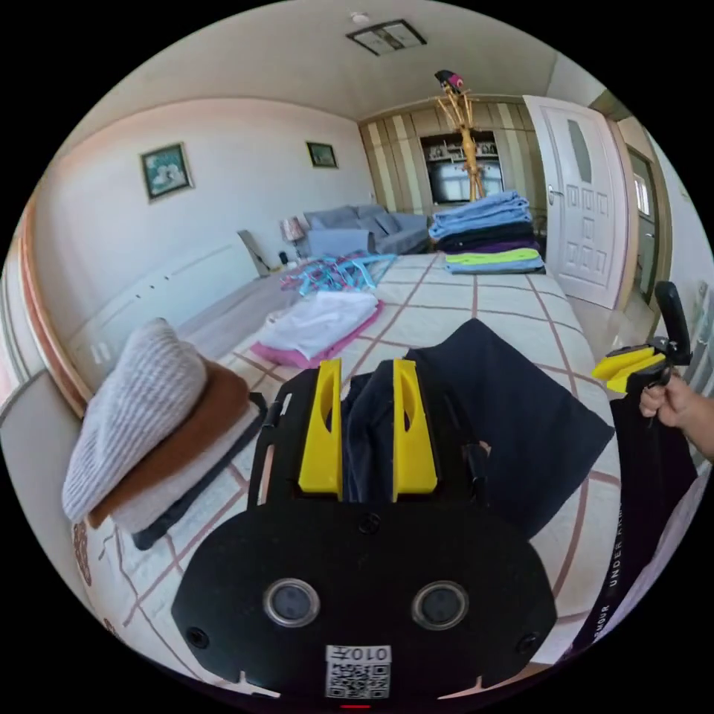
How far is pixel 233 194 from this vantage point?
177.7 centimetres

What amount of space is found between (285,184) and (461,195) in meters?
3.56

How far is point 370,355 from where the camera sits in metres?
0.53

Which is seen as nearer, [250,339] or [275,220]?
[250,339]

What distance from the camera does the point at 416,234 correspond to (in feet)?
10.84

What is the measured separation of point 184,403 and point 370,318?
548 millimetres

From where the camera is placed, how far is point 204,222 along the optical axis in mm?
1636

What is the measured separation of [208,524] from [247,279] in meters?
2.57

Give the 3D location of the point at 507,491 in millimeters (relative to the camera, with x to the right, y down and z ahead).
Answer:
(196, 167, 202)

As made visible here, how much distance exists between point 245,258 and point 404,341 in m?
2.50

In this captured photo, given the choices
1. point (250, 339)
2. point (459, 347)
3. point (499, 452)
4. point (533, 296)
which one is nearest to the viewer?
point (499, 452)

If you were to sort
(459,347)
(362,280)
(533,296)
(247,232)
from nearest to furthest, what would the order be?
(459,347), (533,296), (362,280), (247,232)

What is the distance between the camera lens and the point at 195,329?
4.257ft

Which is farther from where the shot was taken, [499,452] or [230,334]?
[230,334]

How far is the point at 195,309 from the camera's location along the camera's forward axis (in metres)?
1.77

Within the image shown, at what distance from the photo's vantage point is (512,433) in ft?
0.85

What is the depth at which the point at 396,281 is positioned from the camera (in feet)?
3.07

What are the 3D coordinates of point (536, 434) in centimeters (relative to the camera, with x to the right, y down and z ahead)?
(27.2, 10.7, 23.9)

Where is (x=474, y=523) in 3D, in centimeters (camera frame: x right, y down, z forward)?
(3.3, 4.5, 4.4)

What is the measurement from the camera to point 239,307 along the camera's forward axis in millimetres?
1345

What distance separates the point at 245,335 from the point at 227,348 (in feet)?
0.33

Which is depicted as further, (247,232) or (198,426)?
(247,232)

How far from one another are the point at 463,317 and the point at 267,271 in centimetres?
264.7
